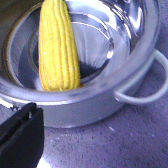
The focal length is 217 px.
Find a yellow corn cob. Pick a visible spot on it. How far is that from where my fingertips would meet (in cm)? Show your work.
Where the fingertips would meet: at (107, 116), depth ≈ 11.7 cm
Yellow corn cob: at (57, 44), depth ≈ 28.5 cm
Forward = object depth − fingertip depth = 28.5 − 11.7 = 16.8 cm
Right of the fingertips ≈ -6.1 cm
Down from the fingertips ≈ -4.8 cm
Total distance = √(forward² + right² + down²) = √(16.8² + (-6.1)² + (-4.8)²) = 18.5 cm
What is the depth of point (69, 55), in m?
0.283
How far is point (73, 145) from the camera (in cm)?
31.9
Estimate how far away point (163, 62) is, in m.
0.245
